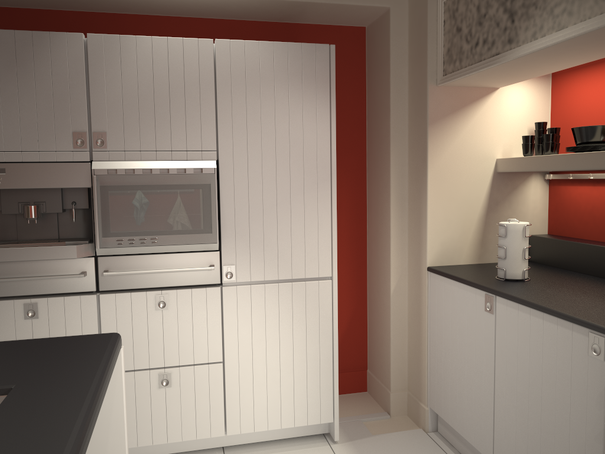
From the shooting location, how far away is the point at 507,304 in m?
2.38

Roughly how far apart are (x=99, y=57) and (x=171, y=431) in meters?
1.97

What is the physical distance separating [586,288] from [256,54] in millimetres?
1996

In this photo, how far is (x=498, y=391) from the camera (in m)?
2.47

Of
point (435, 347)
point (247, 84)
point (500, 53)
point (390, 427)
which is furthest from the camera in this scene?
point (390, 427)

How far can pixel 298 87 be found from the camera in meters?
2.82

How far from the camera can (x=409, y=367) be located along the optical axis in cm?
342

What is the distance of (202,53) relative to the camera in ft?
8.84

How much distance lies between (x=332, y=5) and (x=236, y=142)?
3.66 feet

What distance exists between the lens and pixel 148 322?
274 cm

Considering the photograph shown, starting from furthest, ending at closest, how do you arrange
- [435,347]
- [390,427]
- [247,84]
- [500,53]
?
[390,427]
[435,347]
[247,84]
[500,53]

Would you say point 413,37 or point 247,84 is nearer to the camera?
point 247,84

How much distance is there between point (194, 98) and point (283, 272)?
3.40 ft

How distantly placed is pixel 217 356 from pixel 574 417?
1719 mm

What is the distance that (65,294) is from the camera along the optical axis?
106 inches

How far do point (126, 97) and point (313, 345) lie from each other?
5.44 feet

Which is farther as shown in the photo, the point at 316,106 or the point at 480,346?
the point at 316,106

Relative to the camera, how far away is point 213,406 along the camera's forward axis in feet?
9.37

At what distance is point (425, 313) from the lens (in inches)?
124

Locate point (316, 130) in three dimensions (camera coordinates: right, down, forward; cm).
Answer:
(8, -51, 287)

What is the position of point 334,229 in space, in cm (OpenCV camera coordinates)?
(18, 3, 294)

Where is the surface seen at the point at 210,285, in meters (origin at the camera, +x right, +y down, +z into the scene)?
(-0.51, 0.34, 2.87)

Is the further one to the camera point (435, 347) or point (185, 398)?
point (435, 347)
